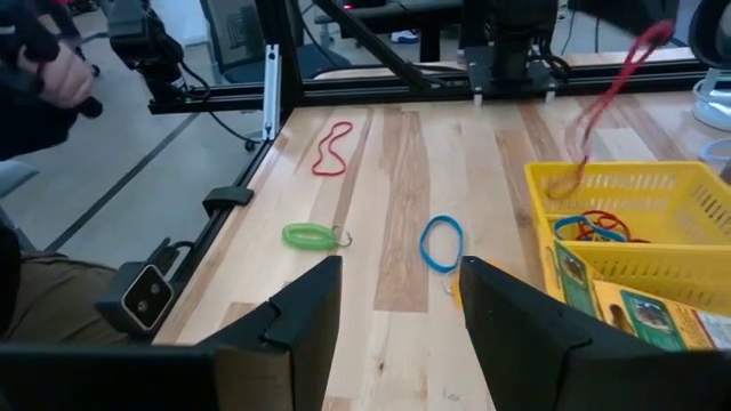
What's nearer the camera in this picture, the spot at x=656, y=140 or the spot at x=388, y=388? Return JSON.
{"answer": "spot at x=388, y=388"}
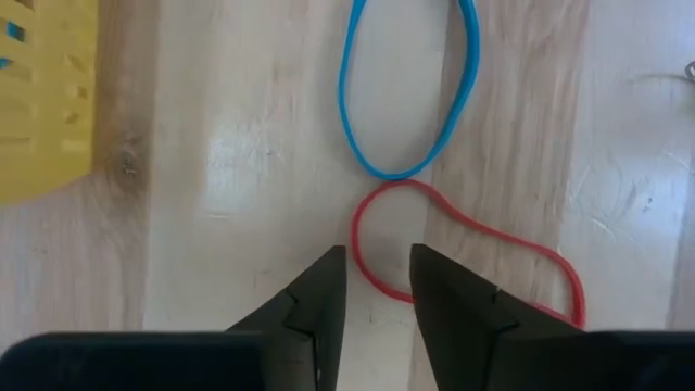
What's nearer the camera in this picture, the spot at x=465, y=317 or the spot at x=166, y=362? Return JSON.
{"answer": "spot at x=166, y=362"}
